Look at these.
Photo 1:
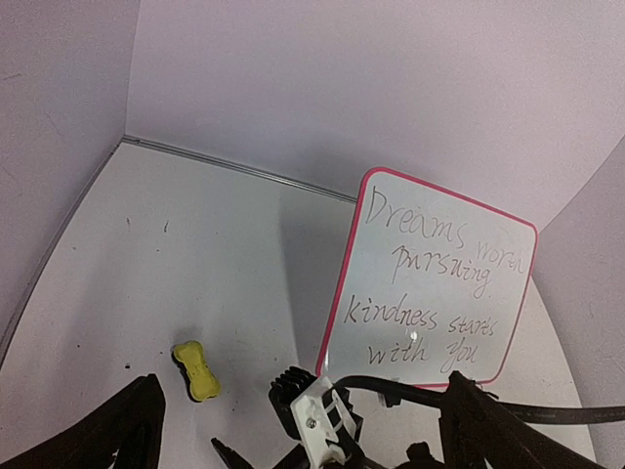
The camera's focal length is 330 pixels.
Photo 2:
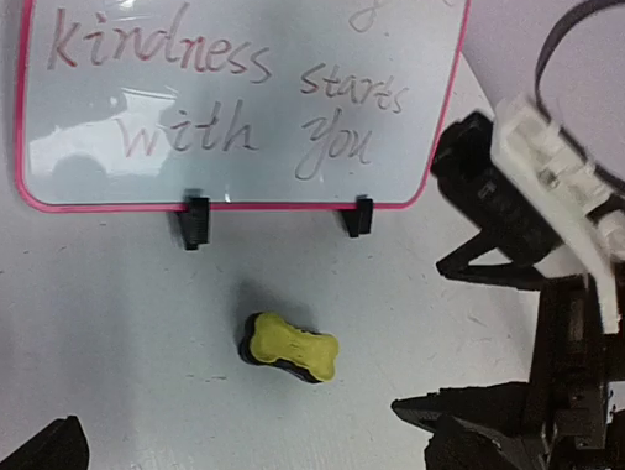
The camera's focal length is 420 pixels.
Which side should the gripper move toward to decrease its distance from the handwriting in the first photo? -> right
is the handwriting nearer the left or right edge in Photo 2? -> left
